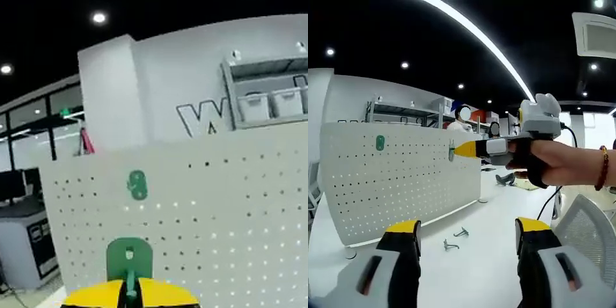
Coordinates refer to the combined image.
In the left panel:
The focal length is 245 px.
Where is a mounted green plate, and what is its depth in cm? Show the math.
Position in the image: (135, 185)
Opposite edges: (135, 170), (139, 200)
Apparent size = sqrt((139 - 135)**2 + (200 - 170)**2) = 30 px
Physical size ~ 4.5 cm
Distance = focal length * physical size / apparent size = 245 * 4.5 / 30 = 36.8 cm
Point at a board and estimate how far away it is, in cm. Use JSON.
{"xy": [254, 227], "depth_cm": 30.5}
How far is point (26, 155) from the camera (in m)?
4.139
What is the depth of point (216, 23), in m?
2.476
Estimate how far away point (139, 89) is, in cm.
265.3
